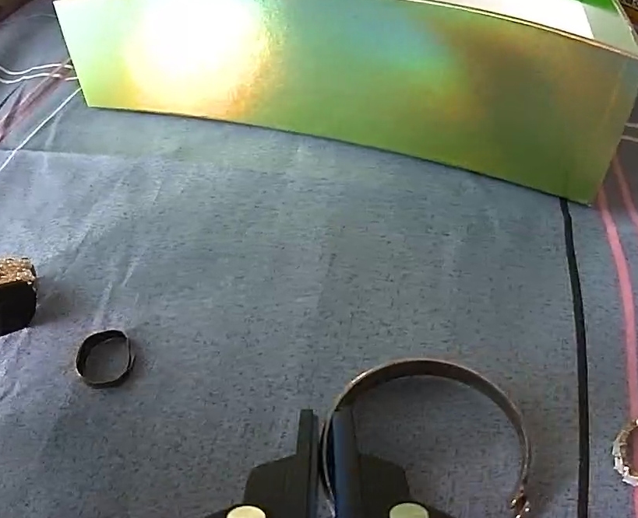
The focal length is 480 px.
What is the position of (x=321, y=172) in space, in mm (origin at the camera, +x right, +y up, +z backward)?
(1, 37, -200)

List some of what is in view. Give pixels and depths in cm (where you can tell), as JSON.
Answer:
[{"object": "silver bangle", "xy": [427, 372]}, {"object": "dark ring", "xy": [107, 359]}, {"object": "iridescent green box", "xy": [333, 54], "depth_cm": 17.8}]

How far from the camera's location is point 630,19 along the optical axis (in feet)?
0.924

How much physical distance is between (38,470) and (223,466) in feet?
0.200

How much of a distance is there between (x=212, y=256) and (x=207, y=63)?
3.72 inches

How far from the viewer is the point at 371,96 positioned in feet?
0.614

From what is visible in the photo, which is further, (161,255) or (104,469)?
(161,255)

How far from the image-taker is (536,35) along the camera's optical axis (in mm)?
140

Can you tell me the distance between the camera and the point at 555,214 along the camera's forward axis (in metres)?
0.180

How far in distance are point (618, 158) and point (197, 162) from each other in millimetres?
205

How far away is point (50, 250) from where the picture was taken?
0.180m

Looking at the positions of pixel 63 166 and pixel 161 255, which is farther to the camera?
pixel 63 166

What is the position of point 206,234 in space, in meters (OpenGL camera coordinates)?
(-0.043, 0.010, -0.180)

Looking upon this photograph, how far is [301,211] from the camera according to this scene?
18.6 centimetres

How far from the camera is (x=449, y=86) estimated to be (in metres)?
0.170

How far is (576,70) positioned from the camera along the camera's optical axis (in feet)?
0.469

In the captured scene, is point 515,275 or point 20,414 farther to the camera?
point 515,275

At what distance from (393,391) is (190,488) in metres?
0.064
